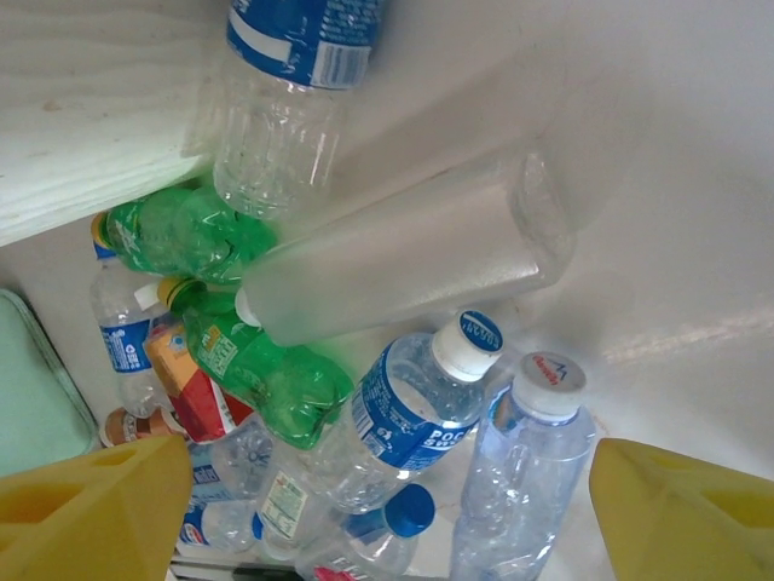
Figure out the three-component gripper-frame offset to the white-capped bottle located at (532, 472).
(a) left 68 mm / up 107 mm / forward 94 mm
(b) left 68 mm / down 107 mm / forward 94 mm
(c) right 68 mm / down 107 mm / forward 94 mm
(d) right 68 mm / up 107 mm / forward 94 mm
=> (c)
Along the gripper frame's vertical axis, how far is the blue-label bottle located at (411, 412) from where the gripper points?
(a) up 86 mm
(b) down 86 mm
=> (b)
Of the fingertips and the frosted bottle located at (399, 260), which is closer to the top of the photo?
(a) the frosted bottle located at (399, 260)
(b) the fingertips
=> (a)
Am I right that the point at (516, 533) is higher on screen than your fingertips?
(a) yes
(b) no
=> (b)
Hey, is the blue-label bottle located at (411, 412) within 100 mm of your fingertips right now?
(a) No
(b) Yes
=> (a)
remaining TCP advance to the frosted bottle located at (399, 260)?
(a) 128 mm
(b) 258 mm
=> (a)
